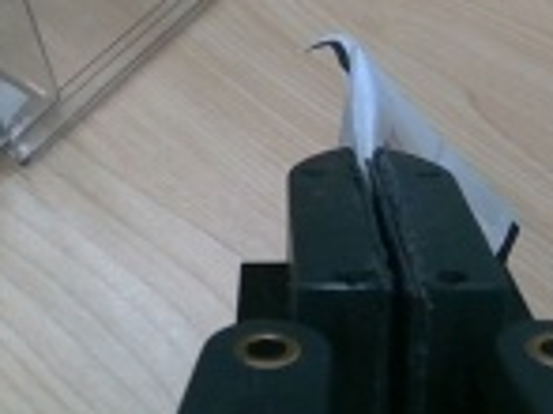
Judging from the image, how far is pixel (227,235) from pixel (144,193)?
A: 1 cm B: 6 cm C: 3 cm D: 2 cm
C: 3 cm
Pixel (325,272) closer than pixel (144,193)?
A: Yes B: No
A: Yes
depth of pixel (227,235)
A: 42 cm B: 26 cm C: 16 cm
B: 26 cm
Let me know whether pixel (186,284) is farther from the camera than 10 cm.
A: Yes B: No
A: Yes
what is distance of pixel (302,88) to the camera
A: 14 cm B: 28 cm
B: 28 cm
